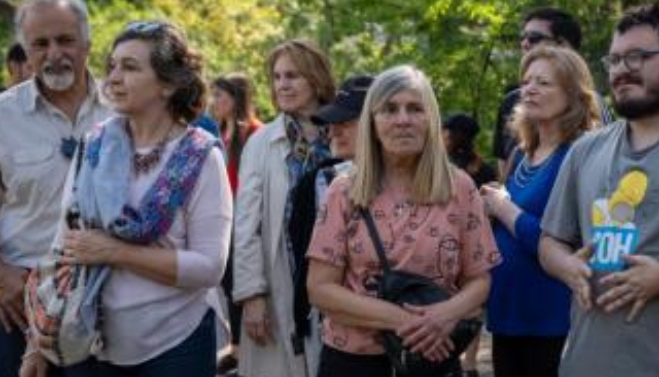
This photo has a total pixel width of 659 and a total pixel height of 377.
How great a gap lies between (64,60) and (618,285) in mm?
2322

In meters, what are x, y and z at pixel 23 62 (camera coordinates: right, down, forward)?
(-1.76, -0.73, 7.27)

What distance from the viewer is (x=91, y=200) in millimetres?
4070

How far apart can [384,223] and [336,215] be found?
0.17 m

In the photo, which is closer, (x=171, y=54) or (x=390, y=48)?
(x=171, y=54)

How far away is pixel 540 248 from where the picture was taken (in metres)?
4.11

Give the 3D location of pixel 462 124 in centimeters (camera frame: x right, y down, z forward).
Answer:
(69, -33, 625)

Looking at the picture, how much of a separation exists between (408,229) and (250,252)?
4.83 ft

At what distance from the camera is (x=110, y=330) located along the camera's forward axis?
4035 mm

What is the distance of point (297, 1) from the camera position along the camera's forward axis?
76.3 ft

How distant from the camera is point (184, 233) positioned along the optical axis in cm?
417

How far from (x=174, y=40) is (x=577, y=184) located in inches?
58.4

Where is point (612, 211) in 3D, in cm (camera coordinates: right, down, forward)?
(91, 7, 382)

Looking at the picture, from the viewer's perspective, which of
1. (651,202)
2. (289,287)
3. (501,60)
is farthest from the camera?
(501,60)

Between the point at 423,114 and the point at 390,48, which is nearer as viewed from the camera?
the point at 423,114

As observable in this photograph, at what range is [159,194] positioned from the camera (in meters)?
4.07

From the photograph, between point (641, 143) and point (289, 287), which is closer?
point (641, 143)

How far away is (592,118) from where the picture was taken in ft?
16.3

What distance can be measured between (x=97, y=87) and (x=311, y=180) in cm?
92

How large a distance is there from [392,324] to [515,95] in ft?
6.66

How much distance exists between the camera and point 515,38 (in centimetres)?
1199

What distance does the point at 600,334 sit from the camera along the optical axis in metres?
3.75

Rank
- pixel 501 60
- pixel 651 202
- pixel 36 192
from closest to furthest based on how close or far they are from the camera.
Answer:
pixel 651 202
pixel 36 192
pixel 501 60
